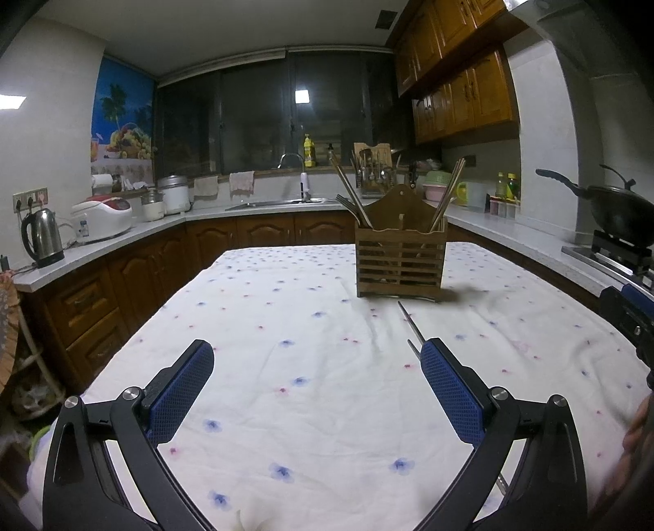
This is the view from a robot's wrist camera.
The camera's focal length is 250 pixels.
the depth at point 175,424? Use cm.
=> 6.6 centimeters, roughly.
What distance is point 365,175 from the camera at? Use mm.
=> 1652 millimeters or so.
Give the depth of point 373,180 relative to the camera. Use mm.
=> Approximately 1653 millimeters.
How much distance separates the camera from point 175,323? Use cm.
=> 33.4 centimeters.
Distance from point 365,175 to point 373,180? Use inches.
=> I'd say 2.5 inches.
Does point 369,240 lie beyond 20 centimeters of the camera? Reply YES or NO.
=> YES
